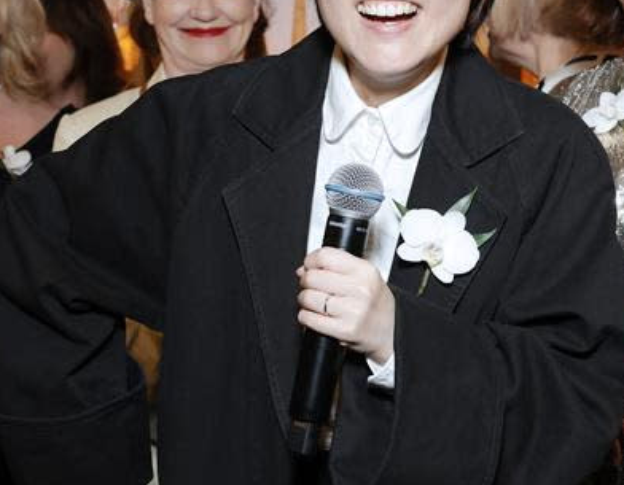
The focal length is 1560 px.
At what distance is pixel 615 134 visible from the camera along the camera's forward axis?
232cm

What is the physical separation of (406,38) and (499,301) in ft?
0.91

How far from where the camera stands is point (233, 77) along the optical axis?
5.44ft

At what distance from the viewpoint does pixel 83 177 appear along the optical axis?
64.8 inches

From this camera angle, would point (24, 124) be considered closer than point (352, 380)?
No

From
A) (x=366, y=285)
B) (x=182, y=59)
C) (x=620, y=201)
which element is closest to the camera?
(x=366, y=285)

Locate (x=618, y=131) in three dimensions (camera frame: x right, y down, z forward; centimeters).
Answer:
(46, -17, 232)

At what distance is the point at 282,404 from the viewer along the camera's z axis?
1.51 metres

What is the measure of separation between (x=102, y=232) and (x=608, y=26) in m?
1.14

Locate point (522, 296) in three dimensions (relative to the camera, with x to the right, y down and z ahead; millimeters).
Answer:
(204, 52, 1499)

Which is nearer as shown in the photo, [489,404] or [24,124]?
[489,404]

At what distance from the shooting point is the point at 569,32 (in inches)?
104

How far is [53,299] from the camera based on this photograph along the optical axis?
1.64 m

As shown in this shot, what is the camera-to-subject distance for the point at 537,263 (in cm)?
151

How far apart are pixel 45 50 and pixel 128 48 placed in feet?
4.41

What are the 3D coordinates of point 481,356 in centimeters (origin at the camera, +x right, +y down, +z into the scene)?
(15, 10, 140)

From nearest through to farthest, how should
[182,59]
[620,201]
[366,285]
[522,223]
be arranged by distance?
1. [366,285]
2. [522,223]
3. [620,201]
4. [182,59]

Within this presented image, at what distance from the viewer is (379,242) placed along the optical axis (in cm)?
153

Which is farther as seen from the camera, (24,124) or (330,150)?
(24,124)

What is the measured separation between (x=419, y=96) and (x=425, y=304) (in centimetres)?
30

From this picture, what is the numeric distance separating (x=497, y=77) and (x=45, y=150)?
5.59 ft

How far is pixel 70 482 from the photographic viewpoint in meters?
1.69

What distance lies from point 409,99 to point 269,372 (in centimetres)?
32
